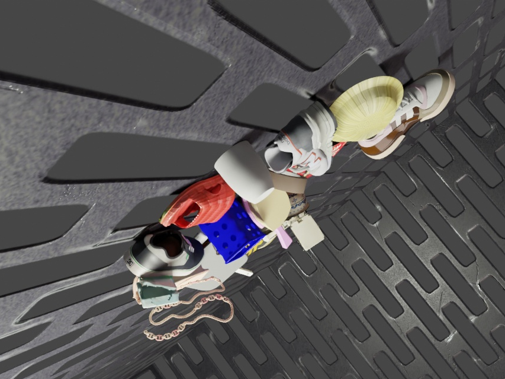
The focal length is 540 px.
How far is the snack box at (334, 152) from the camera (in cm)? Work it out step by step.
Edges: (301, 177), (344, 142)
Real size ≈ 13.5 cm
Size in the image = √((344 - 301)² + (177 - 142)²) = 55 px
Distance = focal length · real size / size in the image = 540 · 13.5 / 55 = 132.5 cm
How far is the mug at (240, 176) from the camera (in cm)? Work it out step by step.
Edges: (226, 150), (265, 198)
Real size ≈ 10.4 cm
Size in the image = √((265 - 226)² + (198 - 150)²) = 62 px
Distance = focal length · real size / size in the image = 540 · 10.4 / 62 = 90.6 cm
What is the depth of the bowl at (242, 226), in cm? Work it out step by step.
Edges: (217, 251), (254, 221)
Real size ≈ 10.8 cm
Size in the image = √((254 - 217)² + (251 - 221)²) = 48 px
Distance = focal length · real size / size in the image = 540 · 10.8 / 48 = 121.5 cm
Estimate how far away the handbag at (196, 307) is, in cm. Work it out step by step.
Edges: (143, 332), (234, 308)
Real size ≈ 20.9 cm
Size in the image = √((234 - 143)² + (332 - 308)²) = 94 px
Distance = focal length · real size / size in the image = 540 · 20.9 / 94 = 120.1 cm
